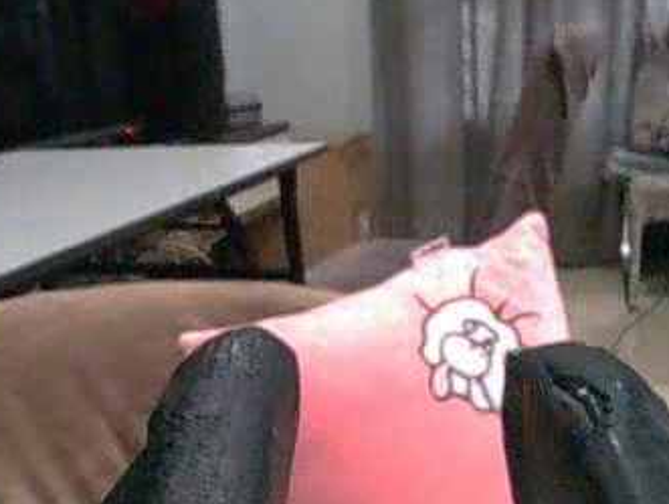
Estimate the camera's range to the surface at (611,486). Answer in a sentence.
It's about 2.7 inches away.
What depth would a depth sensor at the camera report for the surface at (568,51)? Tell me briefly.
54.1 inches from the camera.
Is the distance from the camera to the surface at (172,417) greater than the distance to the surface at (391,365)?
no
